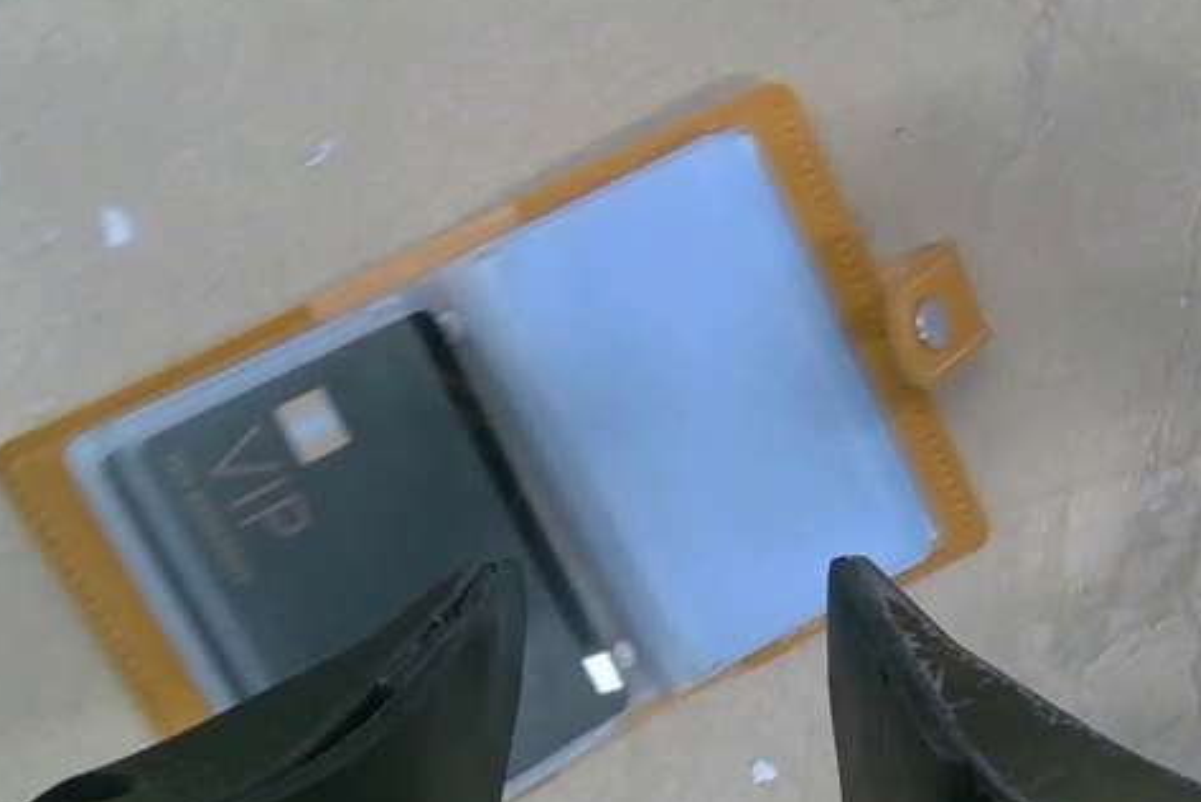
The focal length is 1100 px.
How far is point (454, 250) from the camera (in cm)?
20.3
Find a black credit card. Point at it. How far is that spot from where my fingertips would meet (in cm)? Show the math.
Where the fingertips would meet: pixel (671, 585), depth ≈ 14.8 cm
Black credit card: pixel (326, 490), depth ≈ 19.0 cm
Forward = object depth - fingertip depth = 19.0 - 14.8 = 4.2 cm
Right of the fingertips ≈ -6.2 cm
Down from the fingertips ≈ -0.9 cm
Distance = √(forward² + right² + down²) = √(4.2² + (-6.2)² + (-0.9)²) = 7.5 cm
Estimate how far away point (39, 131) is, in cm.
18.7
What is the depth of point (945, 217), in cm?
23.6
